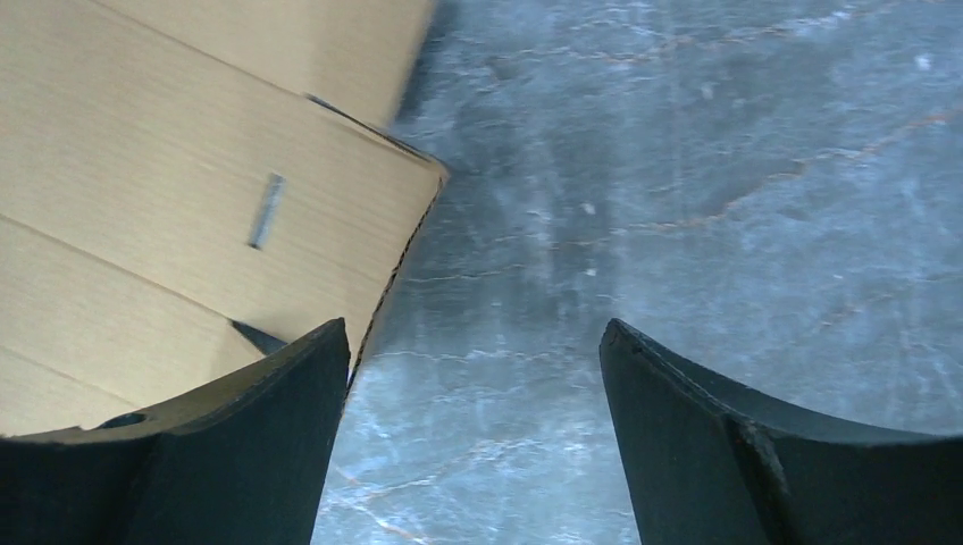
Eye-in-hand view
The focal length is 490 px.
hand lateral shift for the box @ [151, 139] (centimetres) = left 12.2
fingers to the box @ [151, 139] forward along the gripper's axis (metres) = 0.074
